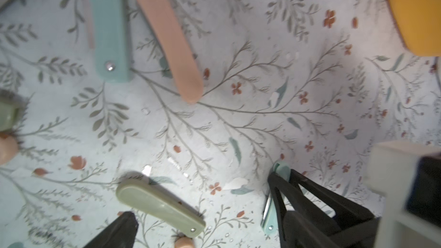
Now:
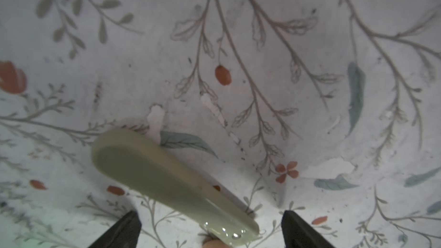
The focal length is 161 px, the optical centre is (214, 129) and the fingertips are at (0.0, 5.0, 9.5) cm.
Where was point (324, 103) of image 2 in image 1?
[223, 154]
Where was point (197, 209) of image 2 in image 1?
[170, 215]
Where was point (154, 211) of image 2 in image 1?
[144, 224]
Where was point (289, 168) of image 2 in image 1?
[216, 186]
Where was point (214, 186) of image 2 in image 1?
[178, 202]
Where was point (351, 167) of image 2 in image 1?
[246, 180]
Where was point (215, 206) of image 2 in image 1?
[178, 212]
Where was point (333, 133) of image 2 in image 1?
[232, 166]
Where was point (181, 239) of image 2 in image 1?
[160, 241]
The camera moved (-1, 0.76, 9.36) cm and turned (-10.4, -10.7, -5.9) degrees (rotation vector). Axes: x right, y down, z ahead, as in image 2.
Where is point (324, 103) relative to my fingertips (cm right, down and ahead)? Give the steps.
In image 1: (223, 154)
Lens distortion: small
With the camera's turn undone = (223, 154) rotated by (10.4, 10.7, 5.9) degrees = (252, 127)
Shift in x = 252 - 324 = -72 px
Pixels from centre = 252 - 214 = 38 px
Depth = (focal length * move right - pixels from centre * move ahead) / shift = (161 * (-1) - 38 * 9.36) / (-72) = (-161 - 355.68) / (-72) = -516.68 / (-72) = 7.2 cm
Right of the camera = (x - centre x) * depth / focal length = (324 - 214) * 7.2 / 161 = 4.9 cm
Down from the camera = (y - centre y) * depth / focal length = (103 - 129) * 7.2 / 161 = -1.2 cm
Offset = (right, down, depth) - fingertips = (4.9, -1.2, 7.2) - (0.0, 5.0, 9.5) = (4.9, -6.2, -2.3) cm
If I closed now, would that point be between the fingertips? no
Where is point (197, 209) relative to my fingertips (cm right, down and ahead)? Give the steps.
In image 1: (170, 215)
Lens distortion: small, but non-square pixels can throw off triangulation
Estimated depth: about 8.4 cm
Right of the camera: about -0.9 cm
Down from the camera: about 3.9 cm
Offset = (right, down, depth) - fingertips = (-0.9, 3.9, 8.4) - (0.0, 5.0, 9.5) = (-0.9, -1.1, -1.1) cm
If I closed now, would that point be between the fingertips? maybe
